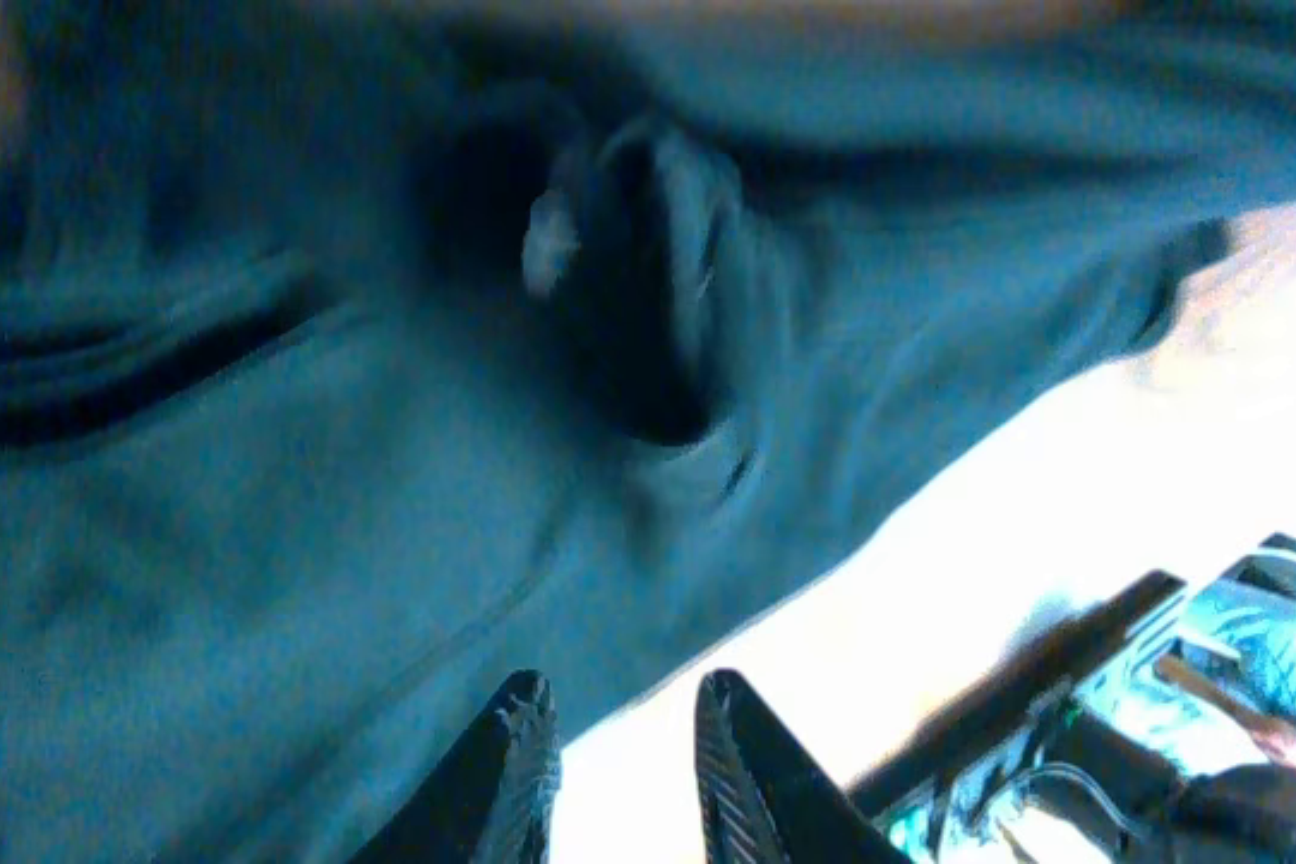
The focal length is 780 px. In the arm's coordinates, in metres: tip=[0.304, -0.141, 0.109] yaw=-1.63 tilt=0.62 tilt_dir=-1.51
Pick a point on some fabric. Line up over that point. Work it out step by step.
Fabric: pixel (294, 481)
Where the gripper would land: (329, 410)
Offset right in the image ≈ -0.011 m
Offset up in the image ≈ -0.016 m
Image right, in the arm's axes = (cos(yaw), sin(yaw)) = (cos(-1.63), sin(-1.63)) = (-0.059, -0.998)
Image up, in the arm's axes = (-sin(yaw), cos(yaw)) = (0.998, -0.059)
Move = offset right · image right + offset up · image up = -0.011 · (-0.059, -0.998) + (-0.016) · (0.998, -0.059) = (-0.015, 0.012) m
Target = tip + move = (0.304, -0.141) + (-0.015, 0.012) = (0.289, -0.129) m
Length of the move = √((-0.015)² + 0.012²) = 0.019 m
Already lined up (within 0.02 m)? 0.019 < 0.02, so yes
